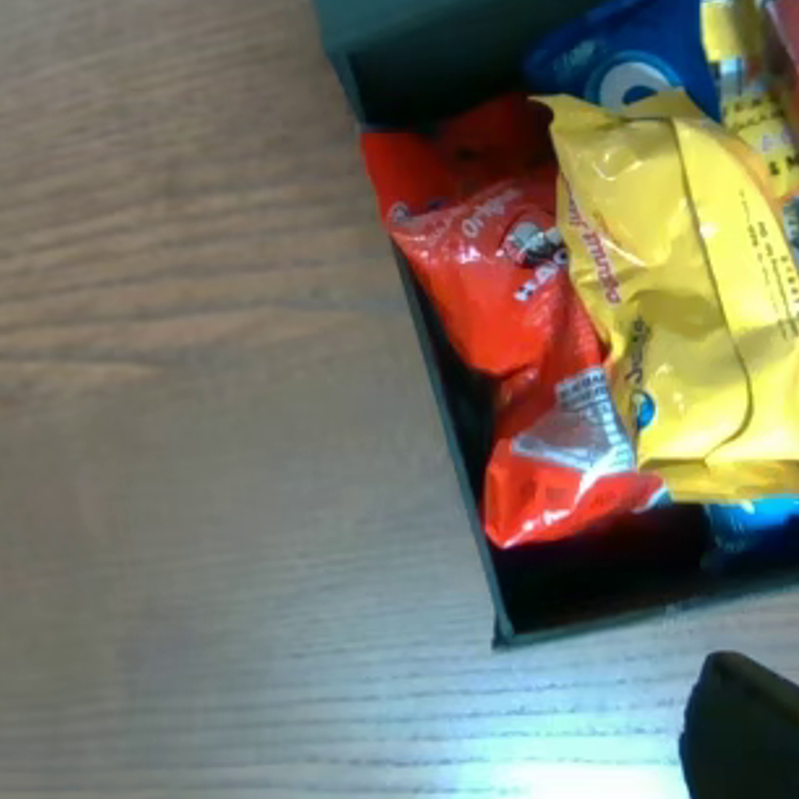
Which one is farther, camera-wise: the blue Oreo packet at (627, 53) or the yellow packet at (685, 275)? the blue Oreo packet
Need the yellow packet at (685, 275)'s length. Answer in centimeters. around 10.2 centimeters
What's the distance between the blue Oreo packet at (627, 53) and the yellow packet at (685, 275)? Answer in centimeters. around 8.2 centimeters
